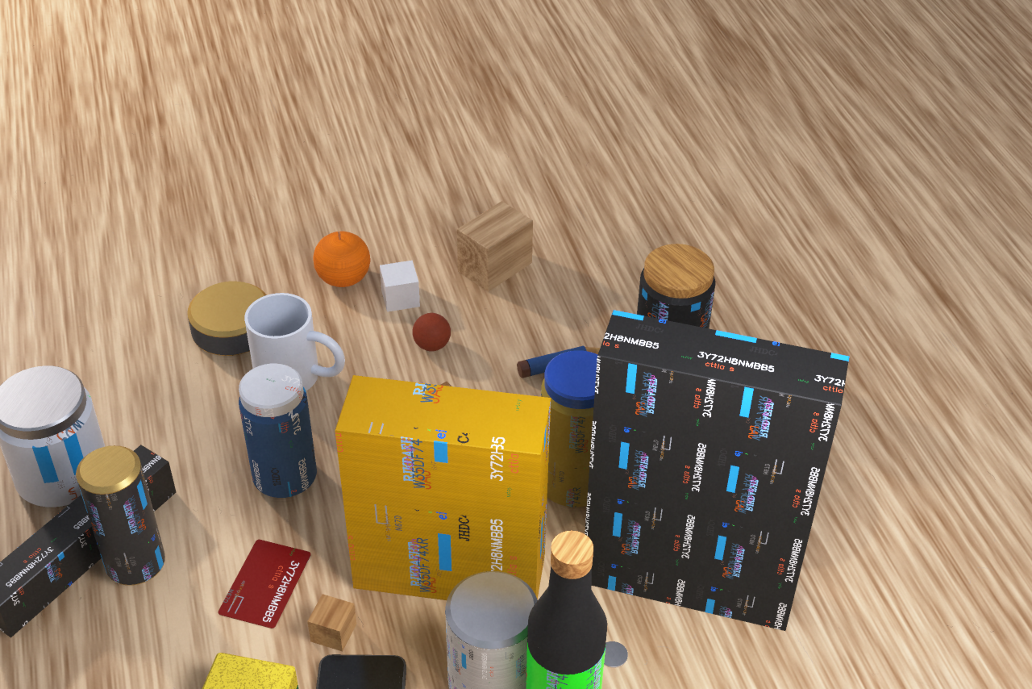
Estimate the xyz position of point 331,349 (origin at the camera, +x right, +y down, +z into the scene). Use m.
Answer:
(-0.180, 0.005, 1.385)

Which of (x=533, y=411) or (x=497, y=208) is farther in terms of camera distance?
(x=497, y=208)

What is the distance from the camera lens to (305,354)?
1.40m

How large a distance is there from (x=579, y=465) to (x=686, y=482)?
0.16 metres

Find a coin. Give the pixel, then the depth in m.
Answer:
(615, 654), 1.207 m

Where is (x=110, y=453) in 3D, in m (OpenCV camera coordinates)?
(-0.341, 0.092, 1.189)

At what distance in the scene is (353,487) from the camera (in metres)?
1.16

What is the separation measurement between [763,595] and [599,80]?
33.41 inches

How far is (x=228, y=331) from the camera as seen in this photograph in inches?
56.72

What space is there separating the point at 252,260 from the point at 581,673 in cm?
70.1

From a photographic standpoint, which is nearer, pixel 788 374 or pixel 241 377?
pixel 788 374

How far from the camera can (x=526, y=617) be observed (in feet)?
3.62

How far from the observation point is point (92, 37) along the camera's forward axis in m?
1.90

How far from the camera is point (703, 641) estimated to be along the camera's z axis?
1.22 m

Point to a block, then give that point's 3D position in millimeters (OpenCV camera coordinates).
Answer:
(494, 245), at (-23, -105, 1501)

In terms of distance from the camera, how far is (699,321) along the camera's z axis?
140.6 cm

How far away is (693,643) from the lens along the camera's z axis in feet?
4.00

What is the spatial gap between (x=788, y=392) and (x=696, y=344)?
80mm

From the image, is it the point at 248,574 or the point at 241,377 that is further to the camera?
the point at 241,377
